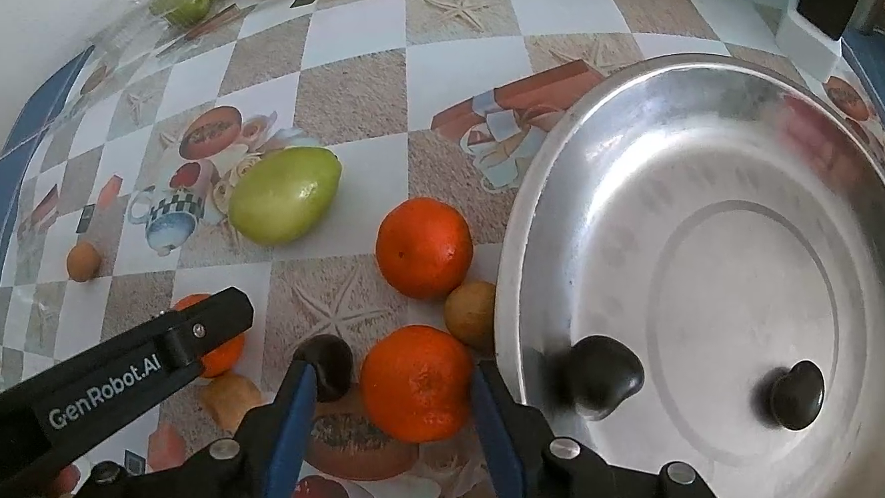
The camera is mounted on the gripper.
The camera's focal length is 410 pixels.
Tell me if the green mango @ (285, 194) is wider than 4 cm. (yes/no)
Yes.

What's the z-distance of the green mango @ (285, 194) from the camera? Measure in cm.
16.4 cm.

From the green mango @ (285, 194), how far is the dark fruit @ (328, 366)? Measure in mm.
72 mm.

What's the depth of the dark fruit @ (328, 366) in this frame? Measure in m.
0.146 m.

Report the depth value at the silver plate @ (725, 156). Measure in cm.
14.0 cm.

